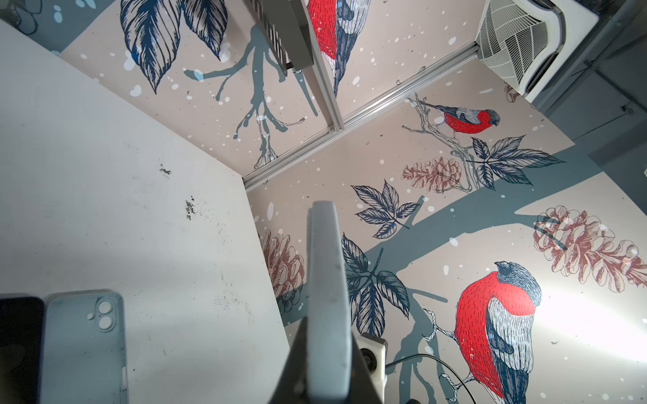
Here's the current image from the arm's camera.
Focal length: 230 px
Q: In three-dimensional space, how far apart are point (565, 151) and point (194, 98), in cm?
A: Approximately 98.3 centimeters.
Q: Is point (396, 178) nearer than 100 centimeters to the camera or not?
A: Yes.
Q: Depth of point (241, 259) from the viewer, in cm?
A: Approximately 62.0 centimeters.
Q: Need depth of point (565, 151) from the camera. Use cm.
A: Approximately 61.1 centimeters.
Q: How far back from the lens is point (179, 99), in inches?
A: Approximately 22.0 inches.
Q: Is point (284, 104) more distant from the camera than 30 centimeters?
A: Yes.
